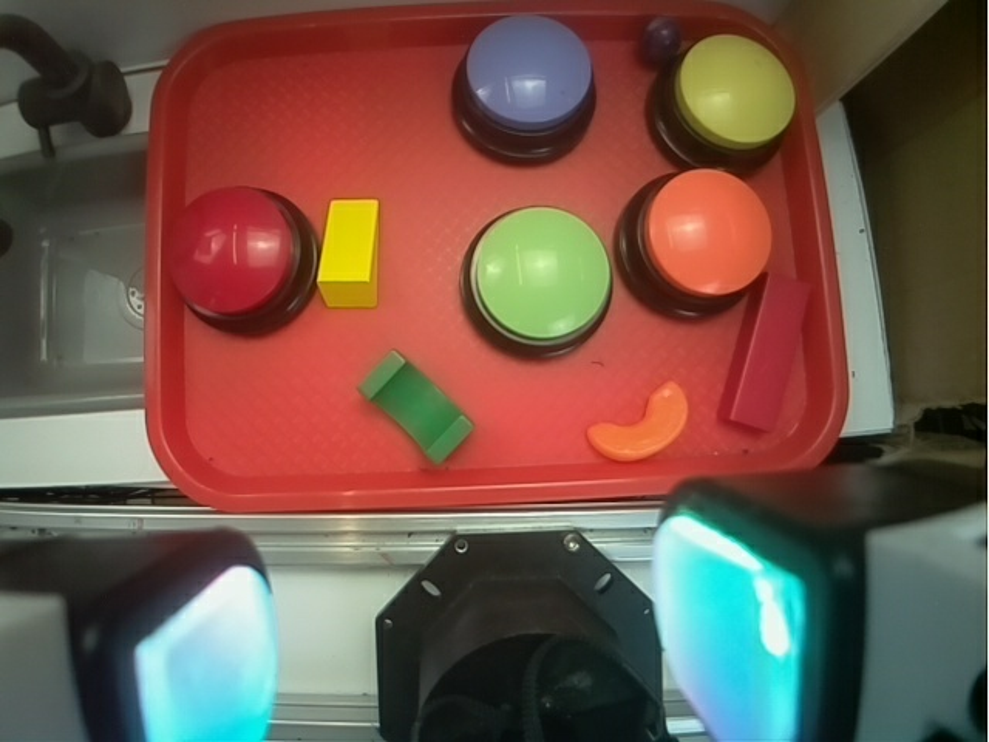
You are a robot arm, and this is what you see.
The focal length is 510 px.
- How broad is the green block @ 414,405? Tell me briefly.
- The estimated width of the green block @ 414,405 is 1.1 inches.
- depth of the green block @ 414,405
Use a full sentence.
- By my estimate, the green block @ 414,405 is 10.7 inches from the camera.
- Find the real distance, not the image one, between the green block @ 414,405 and the whole tray @ 308,124. Use a full sentence.
- The direct distance between the green block @ 414,405 and the whole tray @ 308,124 works out to 7.3 inches.
- What would a ruler say the green block @ 414,405 is, lengthwise? Tell me briefly.
- Tip to tip, the green block @ 414,405 measures about 2.4 inches.
